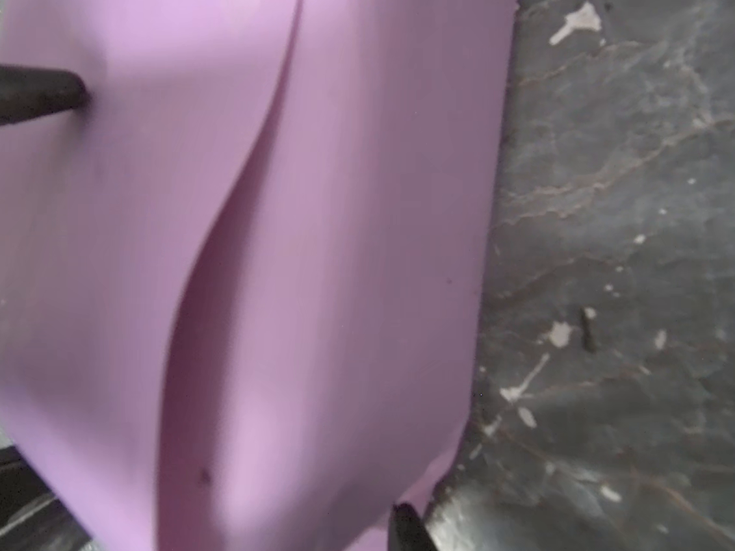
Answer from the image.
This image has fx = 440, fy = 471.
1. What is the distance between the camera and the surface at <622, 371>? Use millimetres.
101 millimetres.
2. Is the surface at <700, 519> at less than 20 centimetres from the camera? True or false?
True.
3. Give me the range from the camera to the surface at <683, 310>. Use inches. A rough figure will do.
4 inches.
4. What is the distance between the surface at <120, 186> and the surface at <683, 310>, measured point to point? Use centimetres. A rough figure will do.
11 centimetres.
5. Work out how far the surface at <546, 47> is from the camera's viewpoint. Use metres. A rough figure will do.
0.12 metres.
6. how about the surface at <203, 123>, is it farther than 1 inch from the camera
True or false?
True.
